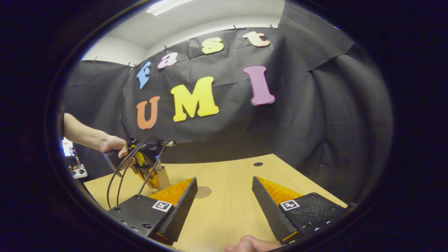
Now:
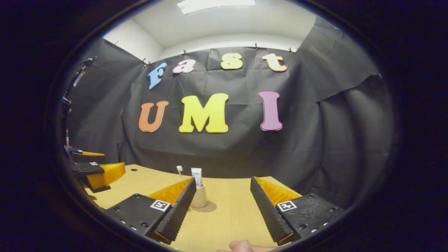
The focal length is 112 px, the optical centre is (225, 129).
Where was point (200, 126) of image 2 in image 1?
[192, 112]
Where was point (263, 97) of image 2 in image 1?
[248, 72]
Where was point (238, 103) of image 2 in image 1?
[225, 83]
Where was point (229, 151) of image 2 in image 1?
[224, 132]
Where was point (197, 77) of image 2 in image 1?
[181, 67]
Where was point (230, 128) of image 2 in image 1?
[221, 108]
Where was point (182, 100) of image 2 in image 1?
[171, 91]
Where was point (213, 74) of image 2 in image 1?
[196, 61]
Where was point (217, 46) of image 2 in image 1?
[196, 35]
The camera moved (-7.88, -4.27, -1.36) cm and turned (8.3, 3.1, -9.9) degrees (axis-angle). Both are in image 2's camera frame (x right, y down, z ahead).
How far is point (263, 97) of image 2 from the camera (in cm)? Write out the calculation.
Match in image 1: (248, 72)
Lens distortion: too large to triangulate
Depth ≈ 69.5 cm
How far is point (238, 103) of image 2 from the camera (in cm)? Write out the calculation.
Match in image 1: (225, 83)
Lens distortion: too large to triangulate
Depth ≈ 73.9 cm
